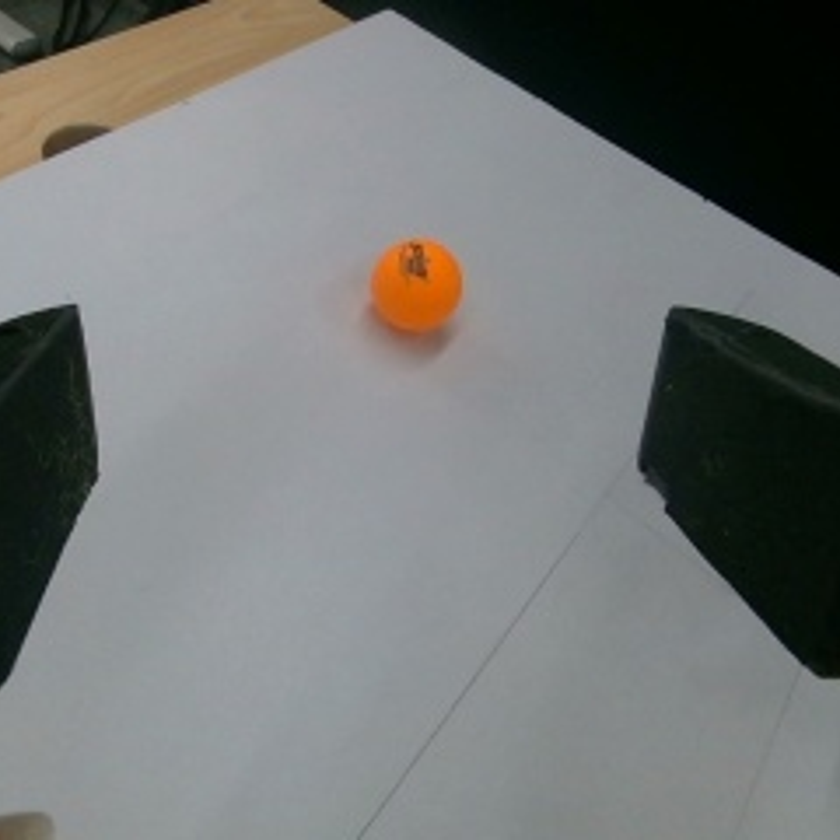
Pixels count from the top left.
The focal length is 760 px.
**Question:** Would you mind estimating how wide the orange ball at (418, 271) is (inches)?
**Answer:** Roughly 1.5 inches

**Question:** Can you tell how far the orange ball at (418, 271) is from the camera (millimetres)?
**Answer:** Roughly 319 millimetres

